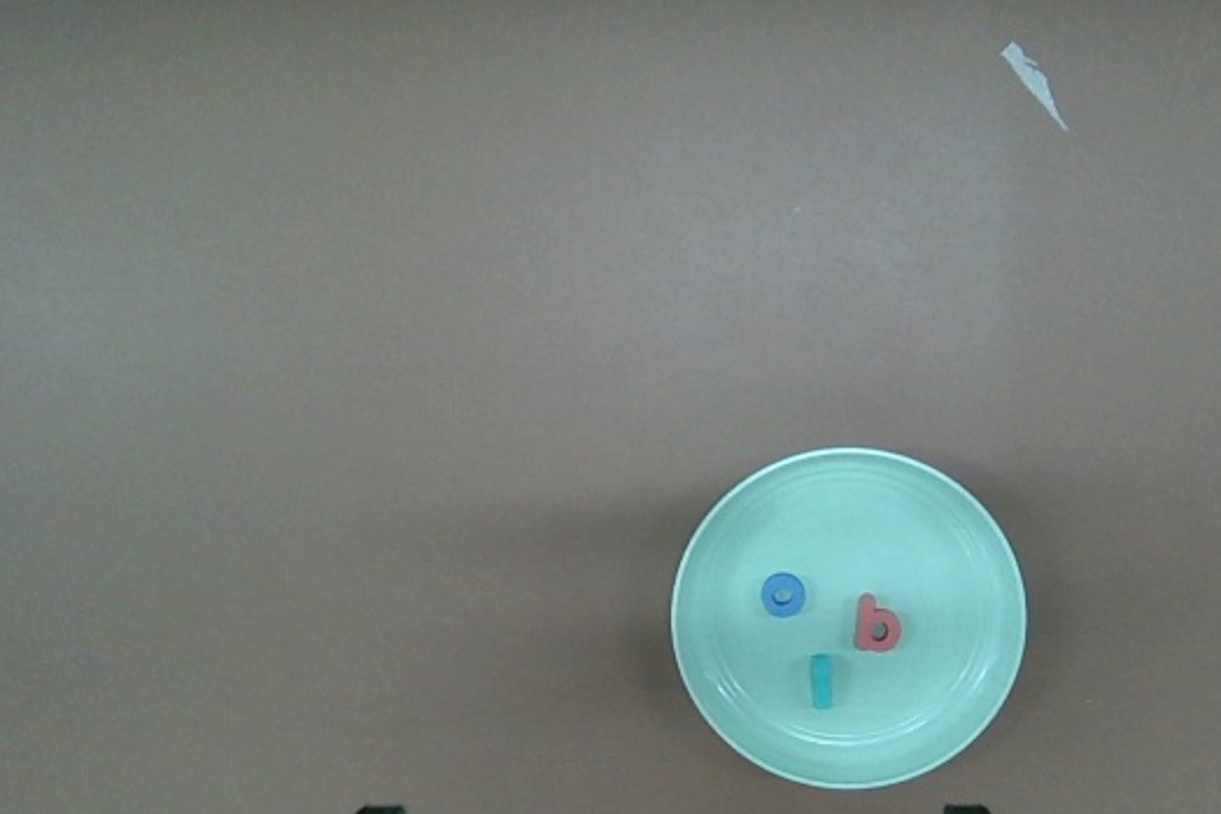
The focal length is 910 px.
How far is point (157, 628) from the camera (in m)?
0.558
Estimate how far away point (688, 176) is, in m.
0.498
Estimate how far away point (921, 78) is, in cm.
48.4
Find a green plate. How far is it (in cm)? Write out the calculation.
Position in the image: (891, 549)
Edge pixels: (672, 618), (1024, 618)
Size in pixels = 1024 - 672 = 352 px
Actual size ≈ 19.5 cm
Distance from the camera = focal length · actual size / size in pixels = 910 · 19.5 / 352 = 50.4 cm
